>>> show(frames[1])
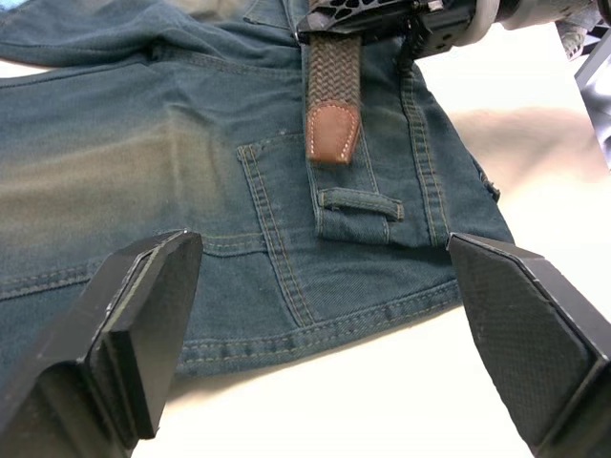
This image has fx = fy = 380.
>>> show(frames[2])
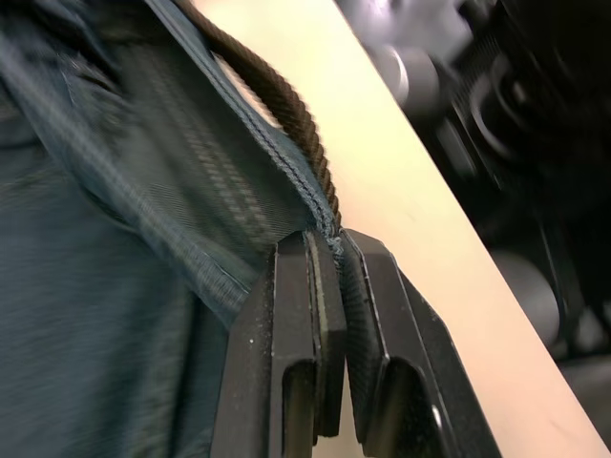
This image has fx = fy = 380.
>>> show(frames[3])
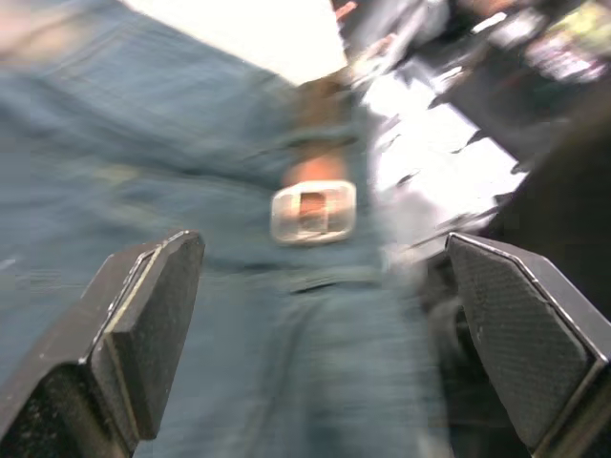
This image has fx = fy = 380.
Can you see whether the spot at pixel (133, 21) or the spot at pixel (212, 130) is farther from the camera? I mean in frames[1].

I think the spot at pixel (133, 21).

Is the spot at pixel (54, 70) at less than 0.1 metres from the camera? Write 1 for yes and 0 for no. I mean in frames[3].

0

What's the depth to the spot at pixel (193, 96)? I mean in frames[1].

About 0.264 metres from the camera.

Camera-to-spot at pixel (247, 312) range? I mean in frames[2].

0.064 metres from the camera.

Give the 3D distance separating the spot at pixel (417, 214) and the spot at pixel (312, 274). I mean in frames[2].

~0.135 metres

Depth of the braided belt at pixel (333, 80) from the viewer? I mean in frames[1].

0.212 metres.

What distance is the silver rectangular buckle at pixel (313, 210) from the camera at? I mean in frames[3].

I'd estimate 0.302 metres.

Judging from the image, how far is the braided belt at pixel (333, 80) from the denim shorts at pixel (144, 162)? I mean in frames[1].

About 0.128 metres, straight-line.

